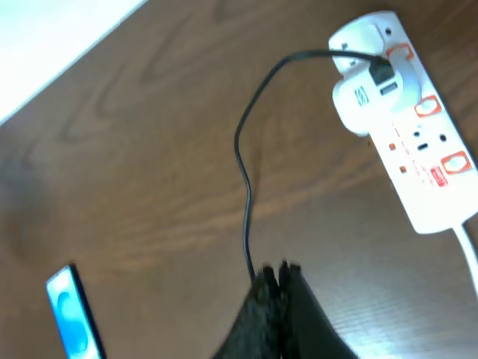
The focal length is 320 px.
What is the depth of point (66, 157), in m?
0.52
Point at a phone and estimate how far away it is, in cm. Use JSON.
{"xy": [68, 302], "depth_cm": 49.5}
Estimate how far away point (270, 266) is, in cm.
36.3
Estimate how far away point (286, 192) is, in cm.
35.9
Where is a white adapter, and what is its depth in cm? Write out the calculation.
Position in the image: (386, 100)
Opposite edges: (403, 203), (474, 164)
Apparent size = sqrt((474 - 403)**2 + (203 - 164)**2) = 81 px
True size ~ 6.6 cm
Distance = focal length * true size / apparent size = 320 * 6.6 / 81 = 26.1 cm
